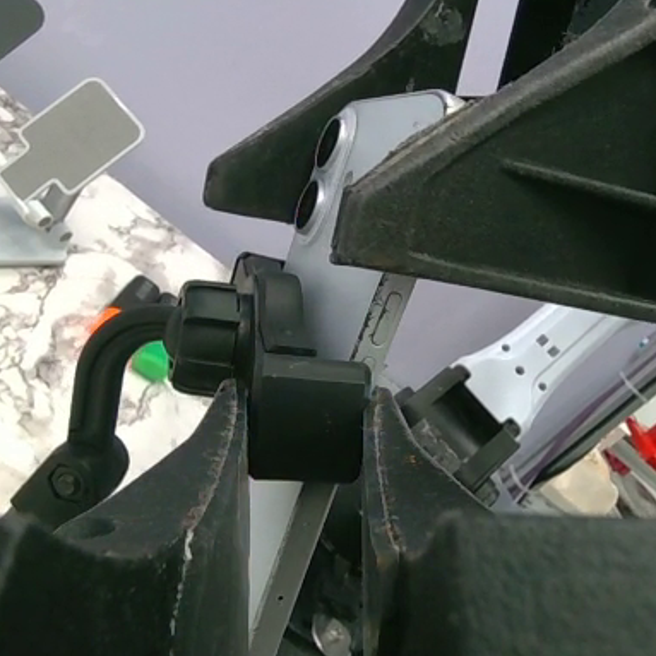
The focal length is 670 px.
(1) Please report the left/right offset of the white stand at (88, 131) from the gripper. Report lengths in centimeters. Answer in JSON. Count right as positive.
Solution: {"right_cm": -16.3}
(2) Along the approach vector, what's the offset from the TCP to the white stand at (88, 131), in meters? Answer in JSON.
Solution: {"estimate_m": 0.300}
